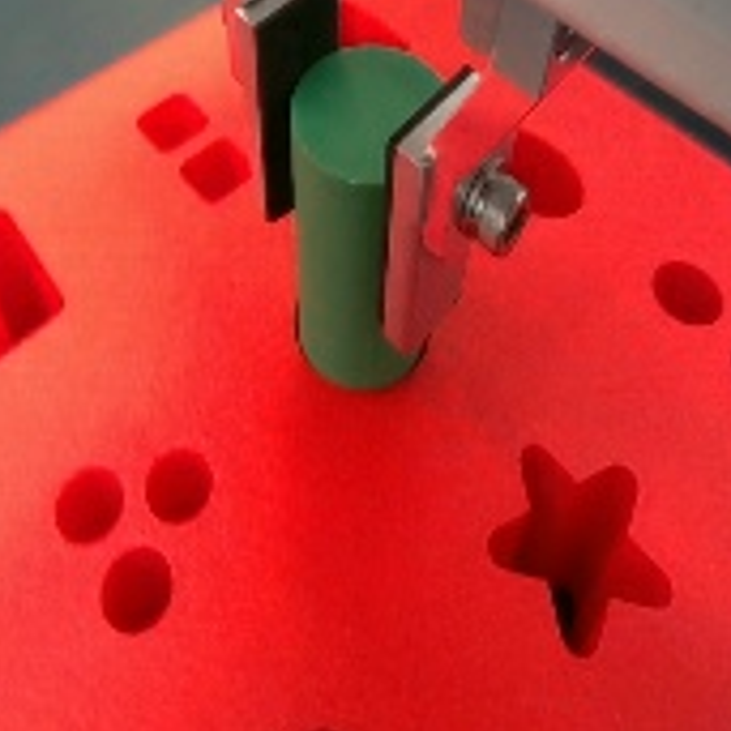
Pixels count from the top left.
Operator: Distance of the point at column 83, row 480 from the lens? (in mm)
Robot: It's roughly 150 millimetres from the lens.
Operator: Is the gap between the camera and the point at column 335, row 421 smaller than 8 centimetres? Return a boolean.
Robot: False
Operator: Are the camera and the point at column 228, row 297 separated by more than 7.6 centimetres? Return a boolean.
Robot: True
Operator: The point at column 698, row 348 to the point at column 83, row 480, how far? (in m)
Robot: approx 0.154 metres
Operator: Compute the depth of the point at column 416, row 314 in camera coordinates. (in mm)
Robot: Roughly 134 millimetres from the viewpoint.
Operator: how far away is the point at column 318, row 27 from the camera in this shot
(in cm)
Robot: 13.5 centimetres from the camera.
